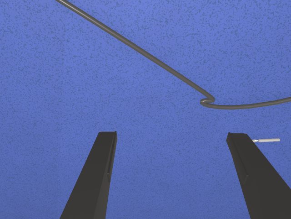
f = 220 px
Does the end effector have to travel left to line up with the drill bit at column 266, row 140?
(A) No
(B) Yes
(A) No
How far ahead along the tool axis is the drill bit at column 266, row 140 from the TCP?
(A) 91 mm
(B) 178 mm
(B) 178 mm
